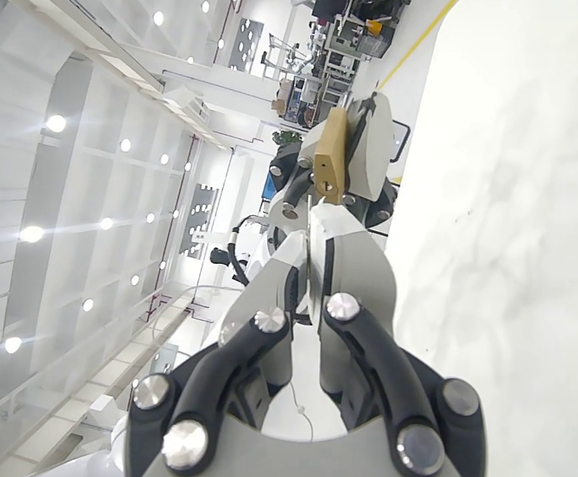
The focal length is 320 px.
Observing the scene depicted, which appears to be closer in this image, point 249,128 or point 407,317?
point 407,317

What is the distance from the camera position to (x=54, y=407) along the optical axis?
14.312ft

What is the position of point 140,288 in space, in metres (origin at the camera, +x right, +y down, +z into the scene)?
(-2.723, 0.921, 5.974)

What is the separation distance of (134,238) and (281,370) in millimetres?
5962

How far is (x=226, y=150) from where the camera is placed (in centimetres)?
640.5

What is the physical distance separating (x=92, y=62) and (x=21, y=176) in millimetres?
1584

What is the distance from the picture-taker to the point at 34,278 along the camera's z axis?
11.941 ft

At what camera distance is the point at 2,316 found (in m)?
3.345

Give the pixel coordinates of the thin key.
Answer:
(309,241)

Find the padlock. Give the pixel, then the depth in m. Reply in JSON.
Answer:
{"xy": [330, 152], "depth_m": 0.145}

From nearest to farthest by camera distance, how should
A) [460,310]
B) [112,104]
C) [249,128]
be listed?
[460,310], [112,104], [249,128]

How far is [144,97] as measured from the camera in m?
4.799

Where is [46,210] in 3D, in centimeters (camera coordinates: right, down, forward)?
(-276.9, -32.8, 359.3)

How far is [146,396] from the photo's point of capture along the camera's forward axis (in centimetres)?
7.1

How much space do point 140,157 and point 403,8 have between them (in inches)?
168.54

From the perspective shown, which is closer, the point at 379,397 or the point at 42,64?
the point at 379,397

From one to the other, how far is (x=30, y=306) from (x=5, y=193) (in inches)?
55.40

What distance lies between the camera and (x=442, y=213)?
0.395 metres

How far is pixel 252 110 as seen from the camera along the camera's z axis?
16.176 feet
